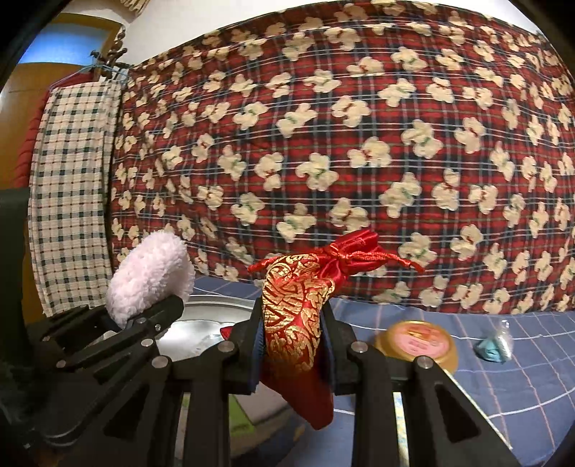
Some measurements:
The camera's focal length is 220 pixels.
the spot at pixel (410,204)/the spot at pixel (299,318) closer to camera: the spot at pixel (299,318)
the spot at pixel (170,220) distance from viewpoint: 596 mm
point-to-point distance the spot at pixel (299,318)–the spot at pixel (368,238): 64 mm
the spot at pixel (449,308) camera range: 371 mm
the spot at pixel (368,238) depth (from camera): 123 mm
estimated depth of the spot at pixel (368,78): 324 mm
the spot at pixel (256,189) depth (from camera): 433 mm
